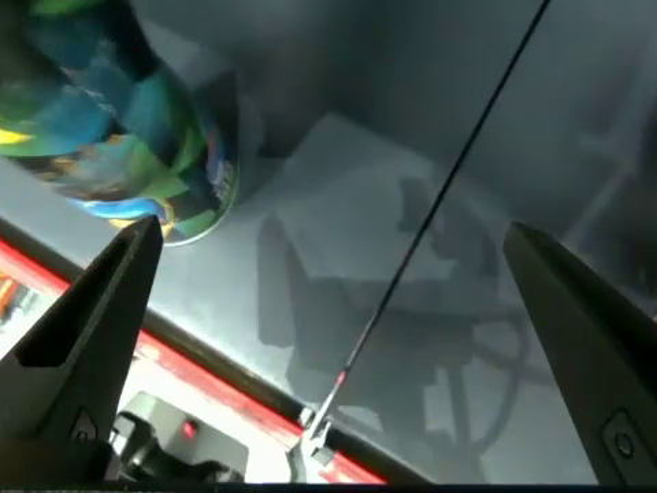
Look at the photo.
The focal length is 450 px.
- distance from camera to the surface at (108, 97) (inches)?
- The camera is 4.1 inches from the surface at (108, 97).
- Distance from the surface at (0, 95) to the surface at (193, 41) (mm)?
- 182 millimeters
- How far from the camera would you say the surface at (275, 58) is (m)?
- Maybe 0.239 meters.
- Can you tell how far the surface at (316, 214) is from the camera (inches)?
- About 8.6 inches.
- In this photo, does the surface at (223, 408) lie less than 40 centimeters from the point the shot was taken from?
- yes
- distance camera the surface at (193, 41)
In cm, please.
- 24.3 centimeters from the camera.
